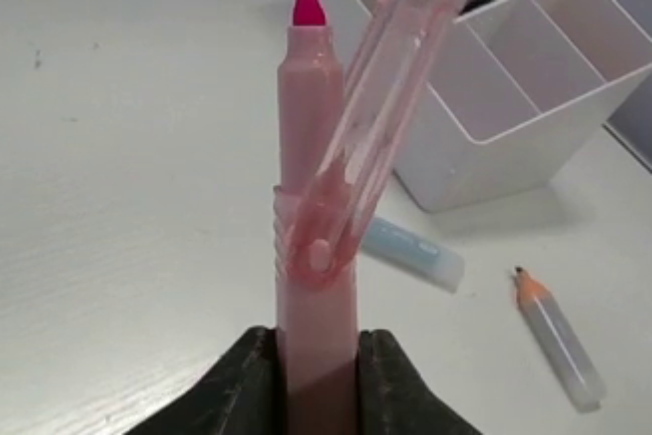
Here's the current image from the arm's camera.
Toward which side of the frame must the white divided tray at (537, 66) be moved to get to the pink marker at (316, 312)? Say left or right. -> Left
Which way, closer to the camera or farther from it, must the white divided tray at (537, 66) be carried to arrive at the pink marker at (316, 312)? -> Closer
If the robot picked up the white divided tray at (537, 66), which way would it have to carry it in the image to reach the pink marker at (316, 312), down or up? -> Down
